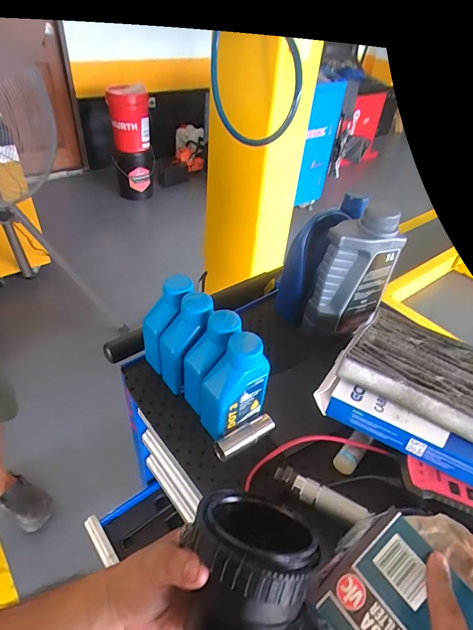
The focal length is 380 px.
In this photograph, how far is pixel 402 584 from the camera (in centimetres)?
28.5

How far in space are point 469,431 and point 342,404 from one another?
141 mm

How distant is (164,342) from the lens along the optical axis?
0.501 meters

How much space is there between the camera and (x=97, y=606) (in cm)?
30.5

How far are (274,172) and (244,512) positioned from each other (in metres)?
0.886

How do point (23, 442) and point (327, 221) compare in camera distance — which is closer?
point (327, 221)

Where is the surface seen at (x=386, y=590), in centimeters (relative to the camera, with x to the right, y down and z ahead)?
(11.1, 20.5, 28.5)

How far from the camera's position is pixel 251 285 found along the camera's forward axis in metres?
0.825

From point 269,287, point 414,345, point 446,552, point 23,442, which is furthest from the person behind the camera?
point 23,442

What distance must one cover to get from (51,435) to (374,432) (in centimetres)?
143.2

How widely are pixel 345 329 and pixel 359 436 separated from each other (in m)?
0.196

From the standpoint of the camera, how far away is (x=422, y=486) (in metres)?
0.413

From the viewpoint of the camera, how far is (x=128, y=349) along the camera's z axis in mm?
644

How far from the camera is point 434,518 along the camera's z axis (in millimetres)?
387

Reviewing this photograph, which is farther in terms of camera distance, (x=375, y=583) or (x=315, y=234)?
(x=315, y=234)

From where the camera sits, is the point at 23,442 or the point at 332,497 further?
the point at 23,442

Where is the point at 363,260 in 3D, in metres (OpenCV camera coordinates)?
(0.187, -0.080, 0.565)

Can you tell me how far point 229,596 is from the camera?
0.853 ft

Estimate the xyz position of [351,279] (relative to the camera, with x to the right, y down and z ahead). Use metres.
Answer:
(0.175, -0.054, 0.586)

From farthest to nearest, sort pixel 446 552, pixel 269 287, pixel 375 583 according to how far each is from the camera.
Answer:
1. pixel 269 287
2. pixel 446 552
3. pixel 375 583

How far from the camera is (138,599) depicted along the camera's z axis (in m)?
0.295

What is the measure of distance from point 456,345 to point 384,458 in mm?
248

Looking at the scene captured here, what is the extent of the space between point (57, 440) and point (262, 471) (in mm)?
1320
